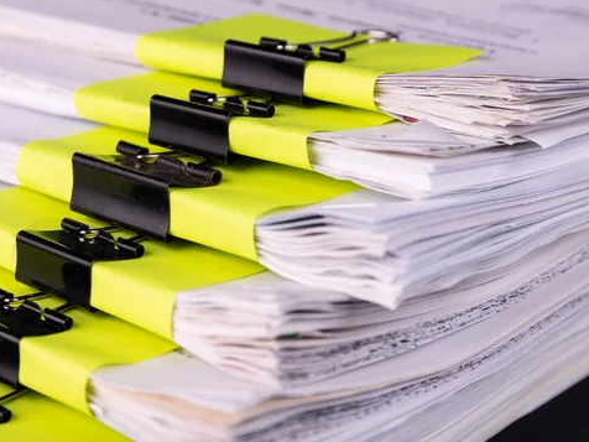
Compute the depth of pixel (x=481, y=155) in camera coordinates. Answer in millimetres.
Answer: About 591 millimetres.
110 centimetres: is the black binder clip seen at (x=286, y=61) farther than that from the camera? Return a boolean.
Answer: False
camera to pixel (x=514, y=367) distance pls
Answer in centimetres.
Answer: Close to 67.0 centimetres.
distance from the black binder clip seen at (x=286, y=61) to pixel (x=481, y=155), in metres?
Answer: It comes to 0.093 metres.
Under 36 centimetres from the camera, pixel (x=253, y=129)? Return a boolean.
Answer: False
